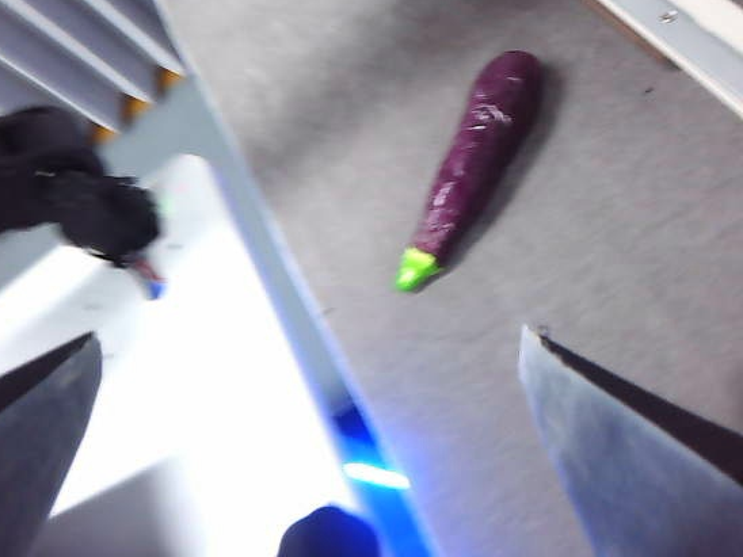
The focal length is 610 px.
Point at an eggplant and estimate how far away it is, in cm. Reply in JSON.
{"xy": [472, 166], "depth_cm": 37.9}
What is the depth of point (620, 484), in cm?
9.5
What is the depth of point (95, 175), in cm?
46.1
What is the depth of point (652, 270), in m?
0.343
